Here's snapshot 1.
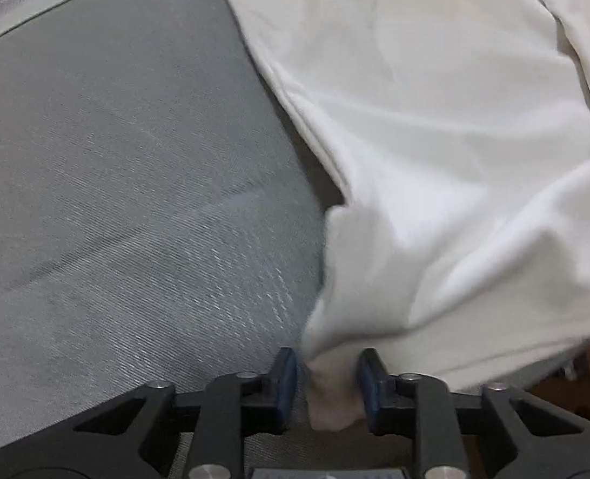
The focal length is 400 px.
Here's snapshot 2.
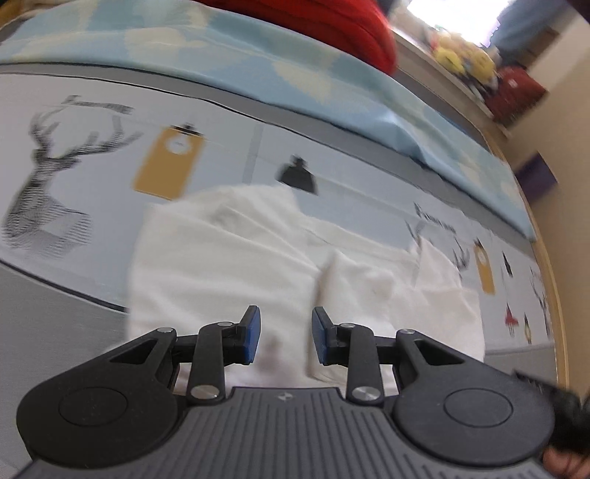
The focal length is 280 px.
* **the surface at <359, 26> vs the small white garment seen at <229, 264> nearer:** small white garment seen at <229, 264>
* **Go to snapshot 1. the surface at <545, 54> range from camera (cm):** 23.9
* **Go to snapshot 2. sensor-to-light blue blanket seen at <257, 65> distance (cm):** 44.0
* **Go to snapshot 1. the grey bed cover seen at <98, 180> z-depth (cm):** 19.1
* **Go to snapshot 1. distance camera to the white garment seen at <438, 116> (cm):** 21.1
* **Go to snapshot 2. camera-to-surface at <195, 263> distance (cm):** 26.1
